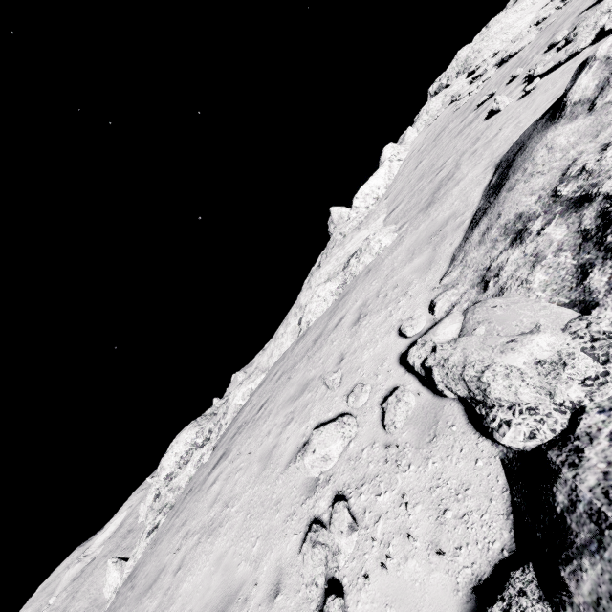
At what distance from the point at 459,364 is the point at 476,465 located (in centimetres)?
110

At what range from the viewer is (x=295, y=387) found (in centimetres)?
837

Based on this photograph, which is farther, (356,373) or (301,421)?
(301,421)

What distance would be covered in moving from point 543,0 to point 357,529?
81.9 metres

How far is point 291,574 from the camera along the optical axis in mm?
4078

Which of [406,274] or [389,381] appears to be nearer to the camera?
[389,381]

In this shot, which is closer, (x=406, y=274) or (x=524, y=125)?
(x=406, y=274)

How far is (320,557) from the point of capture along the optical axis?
3.75 metres

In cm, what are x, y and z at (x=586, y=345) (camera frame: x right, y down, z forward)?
(267, 38, 292)

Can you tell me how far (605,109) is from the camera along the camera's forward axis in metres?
4.71

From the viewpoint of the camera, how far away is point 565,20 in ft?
51.1

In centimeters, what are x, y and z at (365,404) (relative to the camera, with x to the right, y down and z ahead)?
(105, 174, 539)

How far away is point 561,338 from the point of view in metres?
3.12

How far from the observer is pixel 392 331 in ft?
21.1

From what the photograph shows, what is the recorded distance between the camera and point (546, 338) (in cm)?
318

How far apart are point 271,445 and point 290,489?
192cm

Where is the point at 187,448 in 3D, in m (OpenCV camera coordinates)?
(-5.85, 7.03, 15.15)

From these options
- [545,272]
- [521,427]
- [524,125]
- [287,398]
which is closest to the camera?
[521,427]

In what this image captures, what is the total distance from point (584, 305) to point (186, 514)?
33.7 feet

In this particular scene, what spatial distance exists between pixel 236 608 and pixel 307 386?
13.8 feet

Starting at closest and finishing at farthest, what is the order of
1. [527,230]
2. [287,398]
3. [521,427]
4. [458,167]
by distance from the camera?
[521,427] → [527,230] → [287,398] → [458,167]

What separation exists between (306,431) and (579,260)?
17.0 ft

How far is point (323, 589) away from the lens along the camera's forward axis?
361 centimetres
